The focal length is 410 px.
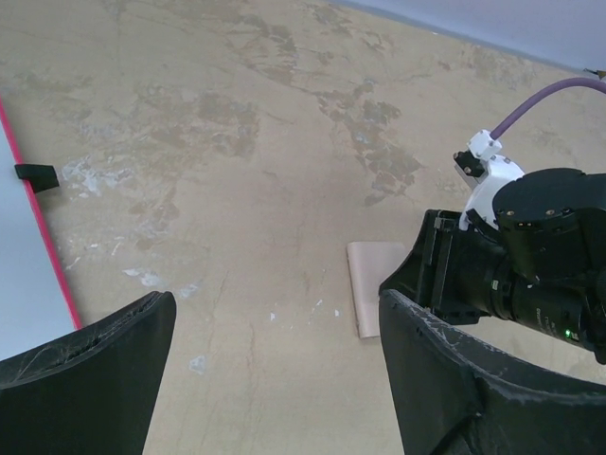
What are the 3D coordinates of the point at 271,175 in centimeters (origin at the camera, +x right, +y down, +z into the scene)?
(-3.7, -5.9, 46.8)

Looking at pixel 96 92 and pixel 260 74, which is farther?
pixel 260 74

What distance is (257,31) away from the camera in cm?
54.3

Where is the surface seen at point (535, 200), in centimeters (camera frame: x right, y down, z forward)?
(13.8, -1.6, 24.3)

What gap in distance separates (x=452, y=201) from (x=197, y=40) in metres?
0.39

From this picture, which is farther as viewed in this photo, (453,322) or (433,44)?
(433,44)

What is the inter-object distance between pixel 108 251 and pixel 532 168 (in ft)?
1.99

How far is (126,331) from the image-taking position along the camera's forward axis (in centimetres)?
10.3

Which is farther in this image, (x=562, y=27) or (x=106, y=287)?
(x=562, y=27)

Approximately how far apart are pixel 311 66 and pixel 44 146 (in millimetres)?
338

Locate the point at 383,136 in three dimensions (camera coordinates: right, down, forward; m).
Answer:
(0.107, -0.123, 0.550)

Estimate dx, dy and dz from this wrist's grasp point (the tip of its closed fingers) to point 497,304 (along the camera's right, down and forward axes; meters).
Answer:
(0.156, 0.031, 0.158)

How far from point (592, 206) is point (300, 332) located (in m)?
0.28

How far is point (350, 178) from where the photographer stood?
50.5 cm

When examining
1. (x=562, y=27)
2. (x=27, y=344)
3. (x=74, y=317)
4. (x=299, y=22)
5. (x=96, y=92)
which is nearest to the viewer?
(x=27, y=344)

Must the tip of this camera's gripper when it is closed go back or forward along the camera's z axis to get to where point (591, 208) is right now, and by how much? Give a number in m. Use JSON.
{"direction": "forward", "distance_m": 0.070}

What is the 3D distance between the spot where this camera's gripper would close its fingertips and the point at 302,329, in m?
0.28

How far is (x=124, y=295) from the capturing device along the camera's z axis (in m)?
0.37

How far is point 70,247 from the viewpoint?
1.205ft

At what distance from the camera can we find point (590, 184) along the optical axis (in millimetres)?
230

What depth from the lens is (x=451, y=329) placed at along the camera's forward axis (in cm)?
10.5

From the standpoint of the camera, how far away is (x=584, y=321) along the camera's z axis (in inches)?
9.95

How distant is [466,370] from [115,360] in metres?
0.08

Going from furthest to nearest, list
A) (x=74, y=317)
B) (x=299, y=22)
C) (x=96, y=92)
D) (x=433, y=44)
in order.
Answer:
(x=433, y=44)
(x=299, y=22)
(x=96, y=92)
(x=74, y=317)

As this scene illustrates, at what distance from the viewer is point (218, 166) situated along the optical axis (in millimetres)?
450

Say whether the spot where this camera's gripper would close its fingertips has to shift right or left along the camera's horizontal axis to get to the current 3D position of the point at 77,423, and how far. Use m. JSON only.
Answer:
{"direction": "left", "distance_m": 0.035}

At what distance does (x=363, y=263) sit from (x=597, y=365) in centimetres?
35.4
